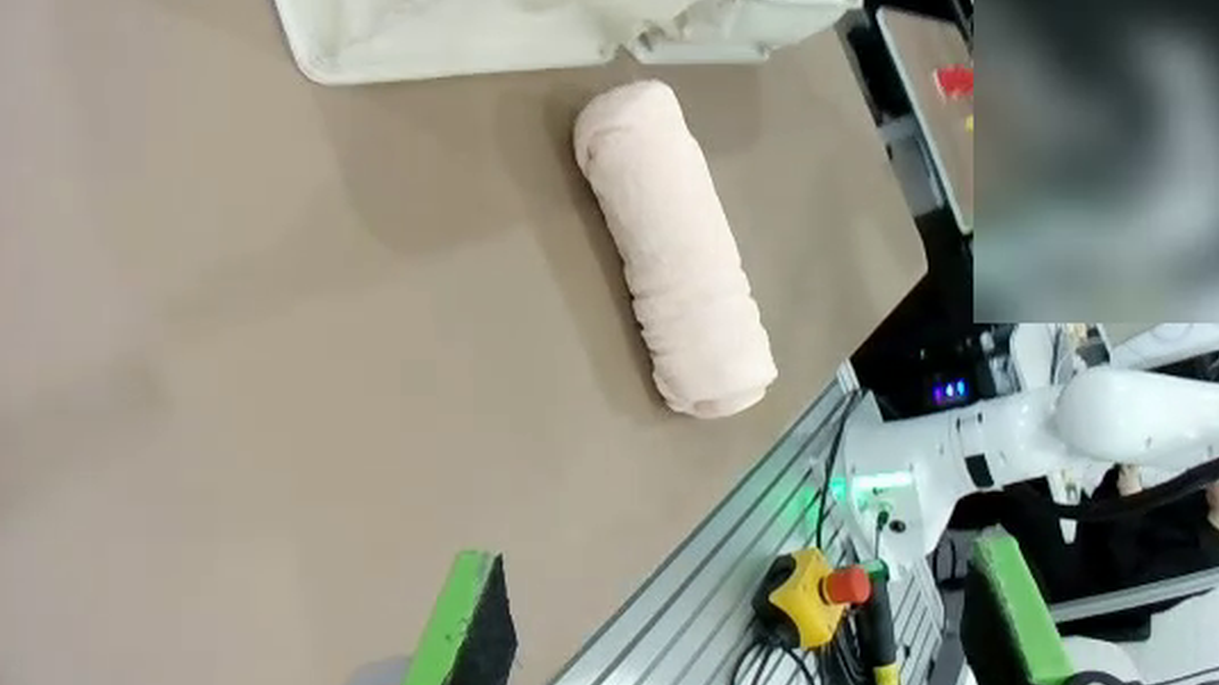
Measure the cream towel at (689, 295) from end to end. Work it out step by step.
True span ≈ 21.2 cm
Endpoints: (617, 90), (730, 412)
Span in pixels = √((730 − 617)² + (412 − 90)²) = 341 px
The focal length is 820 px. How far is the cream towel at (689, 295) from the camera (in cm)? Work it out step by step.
Distance from the camera = focal length × true span ÷ span in pixels = 820 × 21.2 ÷ 341 = 51.0 cm
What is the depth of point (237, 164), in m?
0.312
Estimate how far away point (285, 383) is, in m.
0.310
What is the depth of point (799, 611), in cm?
78.4
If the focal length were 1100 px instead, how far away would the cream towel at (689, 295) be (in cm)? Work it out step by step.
Distance from the camera = focal length × true span ÷ span in pixels = 1100 × 21.2 ÷ 341 = 68.4 cm
